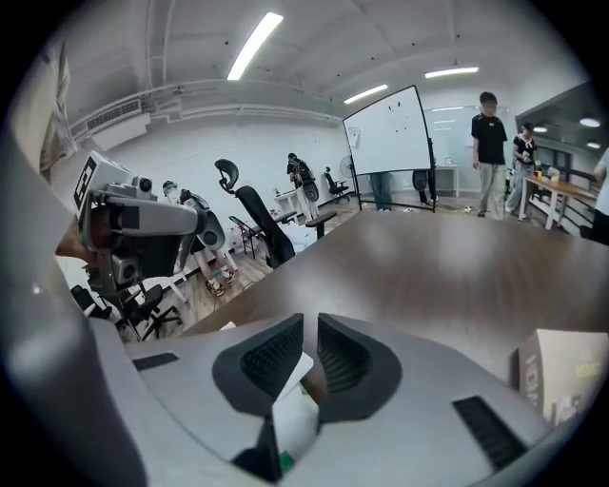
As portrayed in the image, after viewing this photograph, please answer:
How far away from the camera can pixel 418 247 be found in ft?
0.907

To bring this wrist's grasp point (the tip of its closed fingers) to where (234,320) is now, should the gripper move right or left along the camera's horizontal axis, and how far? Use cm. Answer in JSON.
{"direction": "left", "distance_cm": 13.1}

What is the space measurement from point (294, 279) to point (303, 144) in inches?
172.95

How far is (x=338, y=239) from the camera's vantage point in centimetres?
42.2

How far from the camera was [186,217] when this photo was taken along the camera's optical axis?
0.098 m

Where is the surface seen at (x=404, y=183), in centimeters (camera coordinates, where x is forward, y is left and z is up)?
(379.2, -301.9, 192.4)

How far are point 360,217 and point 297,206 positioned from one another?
3.238 meters

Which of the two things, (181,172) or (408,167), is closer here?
(408,167)

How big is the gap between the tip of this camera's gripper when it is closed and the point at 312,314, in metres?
0.121

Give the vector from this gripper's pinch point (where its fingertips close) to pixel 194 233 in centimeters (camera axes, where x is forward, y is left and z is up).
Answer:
(0.4, 9.6, 6.3)

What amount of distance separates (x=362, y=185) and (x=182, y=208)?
5.511m

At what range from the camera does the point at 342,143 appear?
465.7cm

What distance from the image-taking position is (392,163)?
145.8cm

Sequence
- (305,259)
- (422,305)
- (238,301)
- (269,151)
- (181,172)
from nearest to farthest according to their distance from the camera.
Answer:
(422,305), (238,301), (305,259), (181,172), (269,151)

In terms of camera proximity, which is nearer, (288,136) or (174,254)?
(174,254)

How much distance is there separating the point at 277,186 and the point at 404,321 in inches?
141.53

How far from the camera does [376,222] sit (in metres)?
0.465

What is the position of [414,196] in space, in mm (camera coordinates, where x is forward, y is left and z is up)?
(3174, -2795, 1270)

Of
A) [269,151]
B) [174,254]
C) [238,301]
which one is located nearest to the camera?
[174,254]

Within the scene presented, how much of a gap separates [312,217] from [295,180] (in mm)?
945

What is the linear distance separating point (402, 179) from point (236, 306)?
5.185 metres

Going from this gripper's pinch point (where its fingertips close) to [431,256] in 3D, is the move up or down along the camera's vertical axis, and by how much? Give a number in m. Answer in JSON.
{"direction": "up", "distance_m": 0.029}

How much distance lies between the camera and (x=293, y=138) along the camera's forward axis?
3.359 meters

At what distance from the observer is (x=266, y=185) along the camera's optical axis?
10.229 feet

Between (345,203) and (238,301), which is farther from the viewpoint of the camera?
(345,203)

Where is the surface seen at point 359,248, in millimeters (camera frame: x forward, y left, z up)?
(345, -127, -10)

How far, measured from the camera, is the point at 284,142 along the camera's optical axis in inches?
126.14
